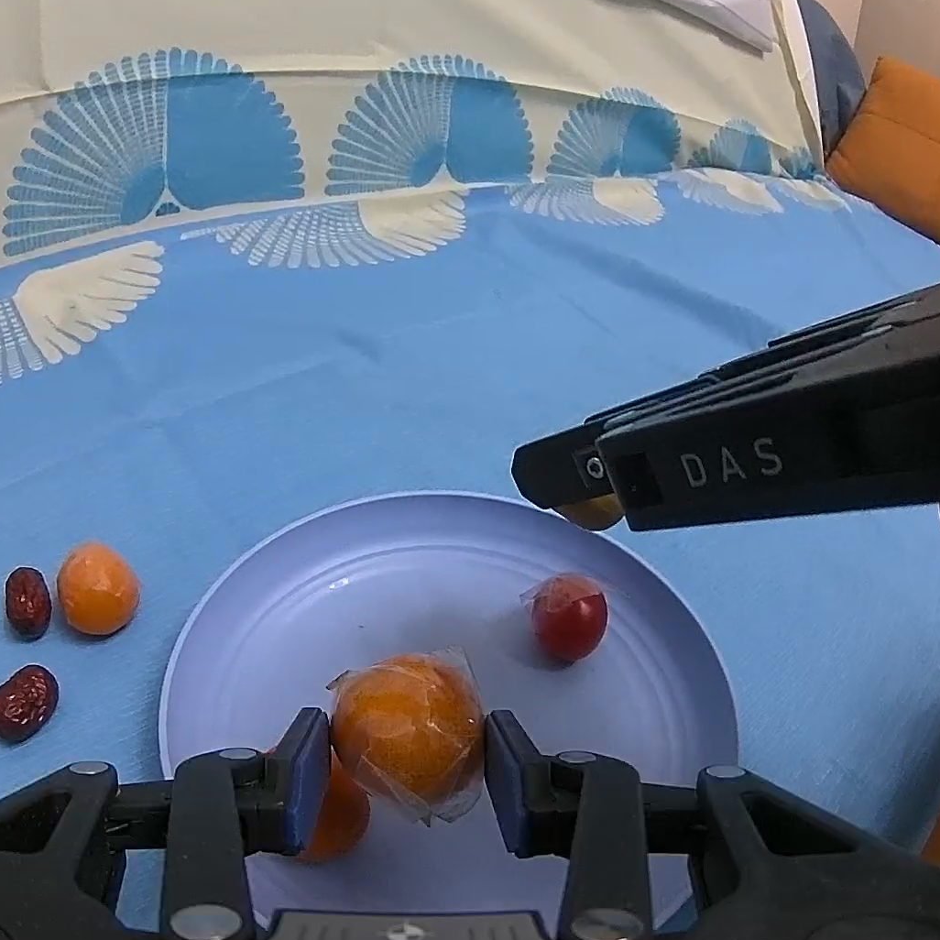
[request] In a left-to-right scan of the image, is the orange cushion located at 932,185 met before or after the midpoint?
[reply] after
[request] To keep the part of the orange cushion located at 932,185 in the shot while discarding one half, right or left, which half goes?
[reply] left
